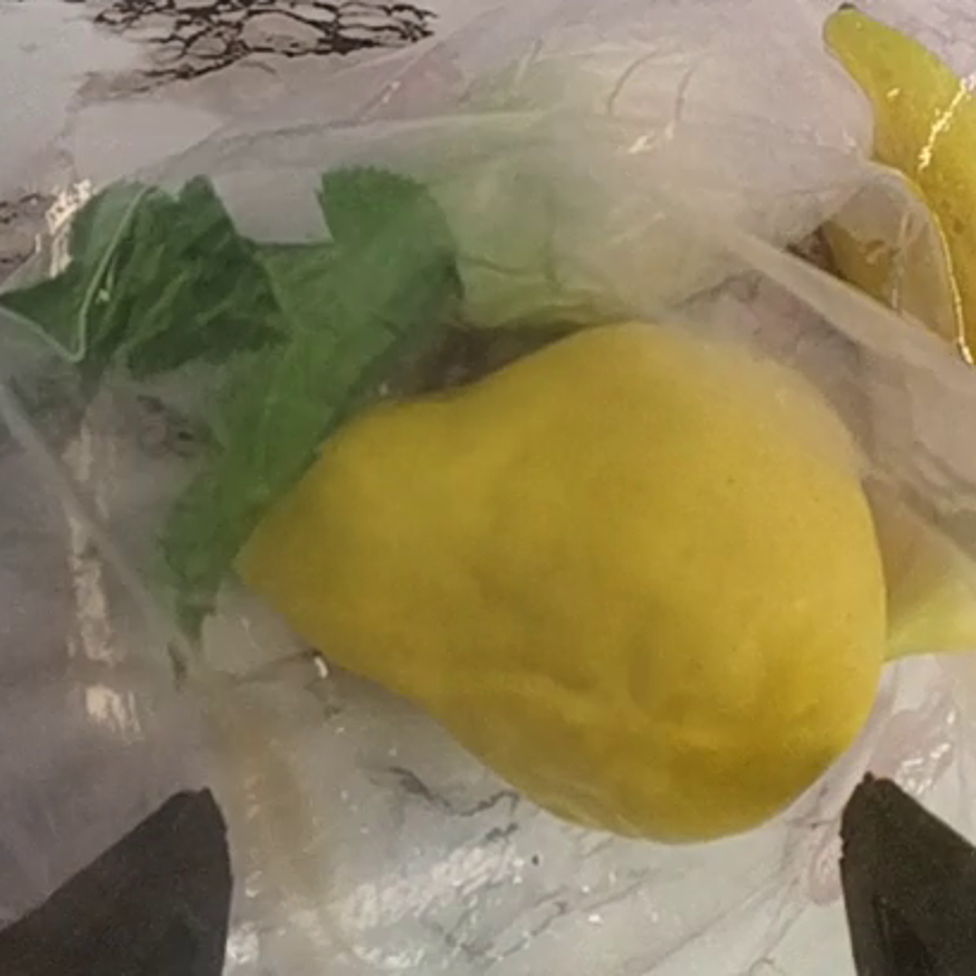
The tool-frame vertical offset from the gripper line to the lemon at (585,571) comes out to 3.7 cm up.
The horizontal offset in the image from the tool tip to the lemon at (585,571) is 0.5 cm right.
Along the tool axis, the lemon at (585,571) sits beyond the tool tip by 0.8 cm.
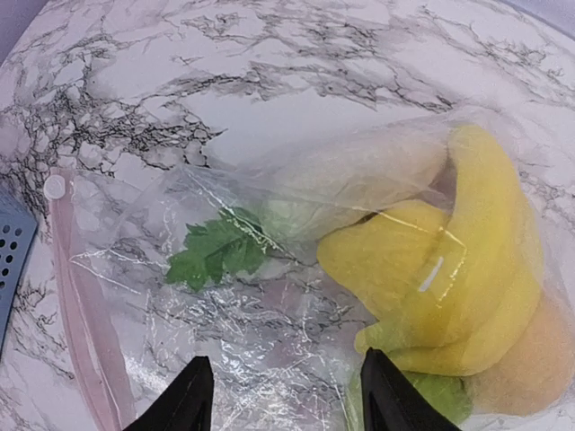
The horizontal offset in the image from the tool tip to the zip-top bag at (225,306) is 4.0 cm left.
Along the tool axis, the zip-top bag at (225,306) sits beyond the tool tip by 9.3 cm.
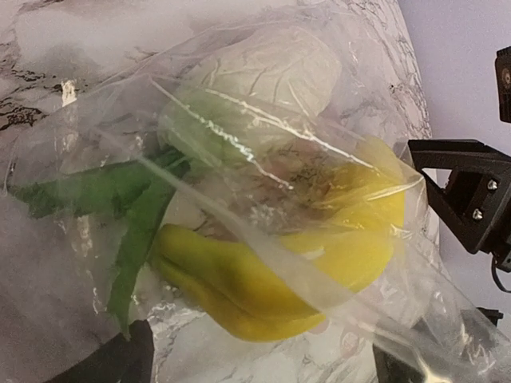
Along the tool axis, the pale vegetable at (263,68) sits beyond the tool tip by 5.4 cm.
